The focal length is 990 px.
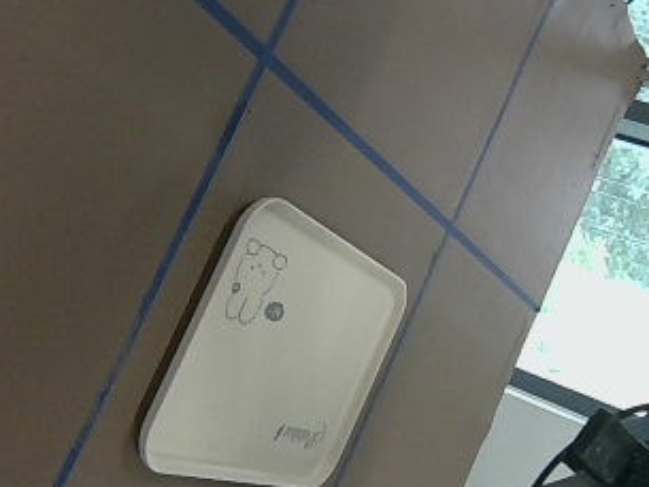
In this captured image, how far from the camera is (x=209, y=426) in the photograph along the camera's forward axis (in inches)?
31.28

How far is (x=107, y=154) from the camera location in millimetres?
619

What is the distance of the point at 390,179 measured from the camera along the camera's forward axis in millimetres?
905

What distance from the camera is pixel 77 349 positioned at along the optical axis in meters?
0.651

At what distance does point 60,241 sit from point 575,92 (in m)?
0.783

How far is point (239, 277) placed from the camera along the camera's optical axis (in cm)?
76.0

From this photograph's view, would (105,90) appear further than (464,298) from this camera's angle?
No

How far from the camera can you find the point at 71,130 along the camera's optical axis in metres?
0.590

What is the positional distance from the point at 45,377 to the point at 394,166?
388 millimetres

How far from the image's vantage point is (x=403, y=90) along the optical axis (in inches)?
34.32

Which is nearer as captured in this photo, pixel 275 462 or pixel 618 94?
pixel 275 462

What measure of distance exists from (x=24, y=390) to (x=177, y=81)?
0.212 meters

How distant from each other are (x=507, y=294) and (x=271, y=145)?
58.9 centimetres

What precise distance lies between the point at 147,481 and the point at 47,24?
357 millimetres

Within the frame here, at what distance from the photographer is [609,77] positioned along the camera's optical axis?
1.297 metres

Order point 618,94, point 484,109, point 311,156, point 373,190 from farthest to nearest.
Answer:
point 618,94, point 484,109, point 373,190, point 311,156

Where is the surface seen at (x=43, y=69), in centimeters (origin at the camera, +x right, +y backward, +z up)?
(-14.9, -56.2, 9.4)

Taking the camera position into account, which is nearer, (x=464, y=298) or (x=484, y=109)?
(x=484, y=109)

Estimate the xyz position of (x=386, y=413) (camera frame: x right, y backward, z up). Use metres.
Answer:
(0.066, -1.061, -0.184)

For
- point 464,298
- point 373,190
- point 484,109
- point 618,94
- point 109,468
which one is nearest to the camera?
point 109,468

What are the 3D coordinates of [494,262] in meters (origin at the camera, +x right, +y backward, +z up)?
(0.205, -1.178, -0.023)

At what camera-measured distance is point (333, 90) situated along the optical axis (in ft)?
2.577

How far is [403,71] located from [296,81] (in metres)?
0.148
